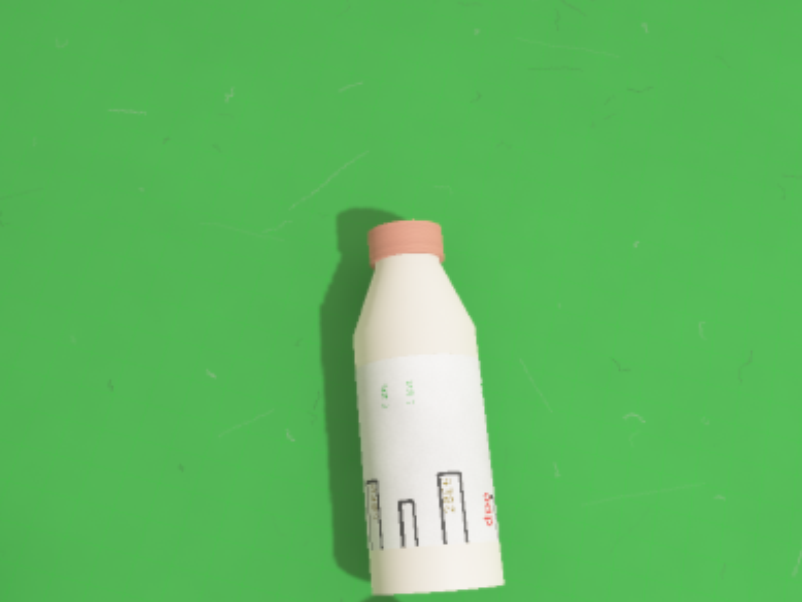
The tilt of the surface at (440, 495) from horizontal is 0°.
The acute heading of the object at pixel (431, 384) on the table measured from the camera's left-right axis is 85°.
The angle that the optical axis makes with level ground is 73°.
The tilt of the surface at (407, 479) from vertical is 63°.
